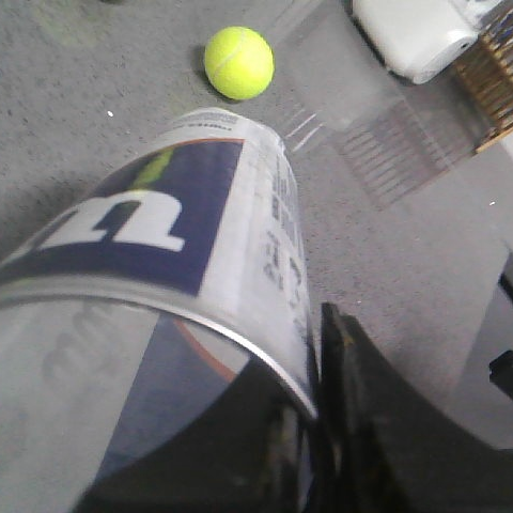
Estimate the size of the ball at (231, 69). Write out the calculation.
Actual size ≈ 6.5 cm
Edges: (214, 87), (262, 39)
Size in the image = √((262 − 214)² + (87 − 39)²) = 68 px
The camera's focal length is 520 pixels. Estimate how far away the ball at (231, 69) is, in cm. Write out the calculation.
Distance = focal length × actual size ÷ size in the image = 520 × 6.5 ÷ 68 = 49.7 cm
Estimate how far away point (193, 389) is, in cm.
14.9
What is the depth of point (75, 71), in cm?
38.2
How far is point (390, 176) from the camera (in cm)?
72.1
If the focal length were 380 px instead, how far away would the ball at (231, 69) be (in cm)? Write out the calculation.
Distance = focal length × actual size ÷ size in the image = 380 × 6.5 ÷ 68 = 36.3 cm
